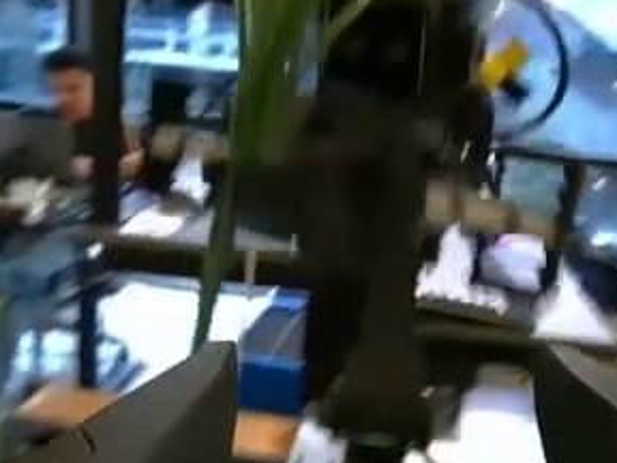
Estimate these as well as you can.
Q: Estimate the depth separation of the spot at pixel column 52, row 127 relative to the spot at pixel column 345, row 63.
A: 1891 mm
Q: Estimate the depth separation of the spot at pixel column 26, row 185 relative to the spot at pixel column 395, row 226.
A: 1790 mm
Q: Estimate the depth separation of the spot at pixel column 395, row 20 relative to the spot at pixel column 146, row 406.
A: 213 mm
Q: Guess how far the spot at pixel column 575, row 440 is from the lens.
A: 89 mm
